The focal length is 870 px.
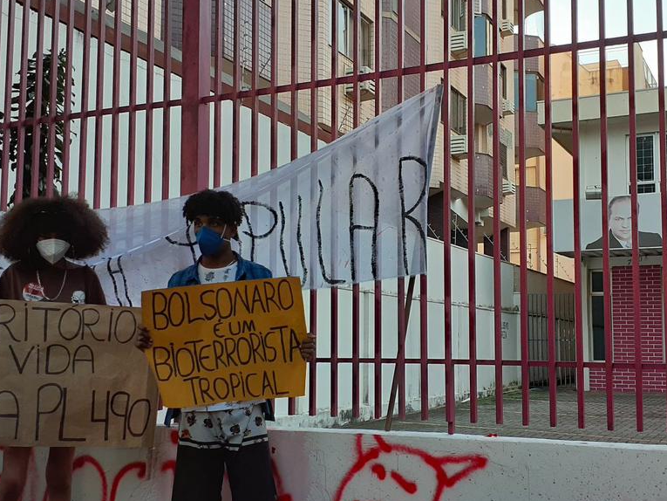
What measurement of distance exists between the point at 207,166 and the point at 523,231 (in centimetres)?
200

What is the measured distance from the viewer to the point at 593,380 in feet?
65.1

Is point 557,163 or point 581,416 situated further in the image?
point 557,163

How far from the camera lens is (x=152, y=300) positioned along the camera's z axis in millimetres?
4015

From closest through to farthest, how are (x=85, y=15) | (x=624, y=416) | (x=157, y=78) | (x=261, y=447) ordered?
(x=261, y=447) → (x=85, y=15) → (x=157, y=78) → (x=624, y=416)

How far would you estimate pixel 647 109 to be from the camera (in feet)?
58.2

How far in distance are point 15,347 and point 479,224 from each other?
64.0ft

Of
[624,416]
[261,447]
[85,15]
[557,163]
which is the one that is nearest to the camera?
[261,447]

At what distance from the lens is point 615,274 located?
19245 millimetres

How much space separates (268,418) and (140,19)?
26.5 ft

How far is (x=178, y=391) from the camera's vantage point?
3880 mm

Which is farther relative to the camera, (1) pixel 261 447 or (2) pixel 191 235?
(2) pixel 191 235

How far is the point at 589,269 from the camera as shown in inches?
819

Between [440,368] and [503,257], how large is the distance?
882 centimetres

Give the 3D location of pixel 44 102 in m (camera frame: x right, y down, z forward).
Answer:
(-2.26, -1.16, 6.90)

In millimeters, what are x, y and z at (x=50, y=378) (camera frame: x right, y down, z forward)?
(-1355, 611, 4207)

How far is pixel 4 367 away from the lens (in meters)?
4.18

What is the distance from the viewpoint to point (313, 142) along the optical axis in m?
4.72

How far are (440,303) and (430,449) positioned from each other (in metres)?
12.9

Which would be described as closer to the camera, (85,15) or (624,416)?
(85,15)

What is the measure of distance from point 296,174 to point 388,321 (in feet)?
32.7

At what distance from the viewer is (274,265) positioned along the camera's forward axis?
454 centimetres

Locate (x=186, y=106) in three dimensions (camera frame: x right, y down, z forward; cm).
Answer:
(-87, -84, 516)
